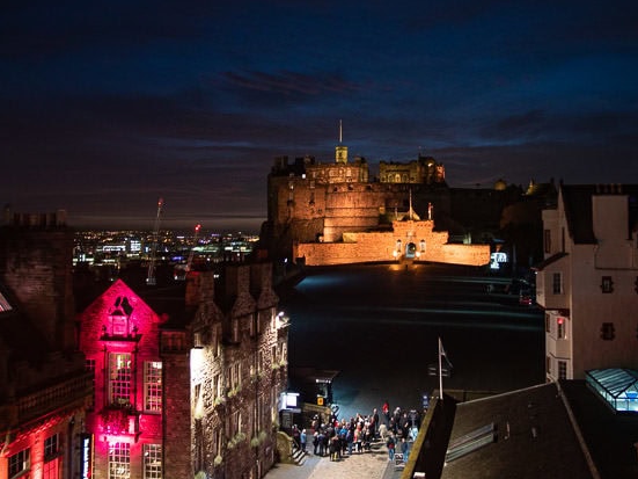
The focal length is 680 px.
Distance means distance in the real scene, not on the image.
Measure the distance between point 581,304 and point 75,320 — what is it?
78.9 ft

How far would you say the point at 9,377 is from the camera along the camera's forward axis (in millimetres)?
19557

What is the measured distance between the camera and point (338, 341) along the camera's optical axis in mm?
51318

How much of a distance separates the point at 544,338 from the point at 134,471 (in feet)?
104

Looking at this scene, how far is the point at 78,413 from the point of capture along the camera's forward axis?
22.7 m

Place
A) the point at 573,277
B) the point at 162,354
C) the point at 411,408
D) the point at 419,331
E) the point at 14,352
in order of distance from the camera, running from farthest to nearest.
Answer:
the point at 419,331 > the point at 411,408 > the point at 573,277 > the point at 162,354 > the point at 14,352

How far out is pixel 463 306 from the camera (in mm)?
59549

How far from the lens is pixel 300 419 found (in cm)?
4119

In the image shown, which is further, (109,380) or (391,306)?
(391,306)

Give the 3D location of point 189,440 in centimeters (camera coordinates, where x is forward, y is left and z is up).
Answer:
(2683, 495, -770)

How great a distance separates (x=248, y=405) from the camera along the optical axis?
33019mm

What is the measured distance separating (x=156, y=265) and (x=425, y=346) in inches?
805

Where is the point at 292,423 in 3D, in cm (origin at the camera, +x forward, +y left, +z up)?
(3951, 147, -1054)

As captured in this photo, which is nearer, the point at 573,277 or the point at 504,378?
the point at 573,277

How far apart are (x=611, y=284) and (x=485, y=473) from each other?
16241 mm

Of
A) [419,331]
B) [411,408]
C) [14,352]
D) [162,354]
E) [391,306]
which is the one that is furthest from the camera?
[391,306]

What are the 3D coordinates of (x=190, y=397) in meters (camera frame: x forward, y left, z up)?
(26.88, 4.93, -6.08)

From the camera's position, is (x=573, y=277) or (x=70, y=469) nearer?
(x=70, y=469)

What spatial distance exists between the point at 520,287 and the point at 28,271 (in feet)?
170

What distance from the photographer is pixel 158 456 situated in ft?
89.7

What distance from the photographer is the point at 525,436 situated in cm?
2412

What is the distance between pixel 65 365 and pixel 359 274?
58962 mm

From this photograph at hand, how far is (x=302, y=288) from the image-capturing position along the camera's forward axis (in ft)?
232
